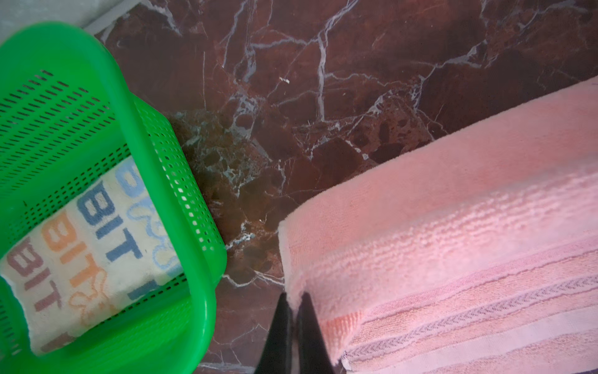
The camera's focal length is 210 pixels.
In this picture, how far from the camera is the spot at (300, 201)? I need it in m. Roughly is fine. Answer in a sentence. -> From the lens, the spot at (300, 201) is about 0.22 m away.
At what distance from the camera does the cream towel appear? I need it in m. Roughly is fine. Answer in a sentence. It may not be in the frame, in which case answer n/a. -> The cream towel lies at roughly 0.24 m from the camera.
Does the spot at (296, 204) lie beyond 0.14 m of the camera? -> yes
